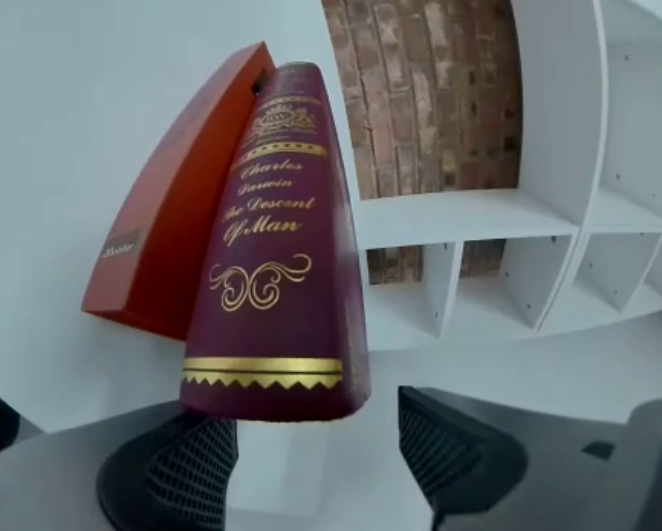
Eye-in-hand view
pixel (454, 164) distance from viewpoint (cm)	56.3
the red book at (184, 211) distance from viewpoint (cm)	8.4
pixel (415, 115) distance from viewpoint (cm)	51.2
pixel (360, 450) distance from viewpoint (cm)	43.9
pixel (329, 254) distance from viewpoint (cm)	6.3
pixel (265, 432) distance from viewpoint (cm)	19.6
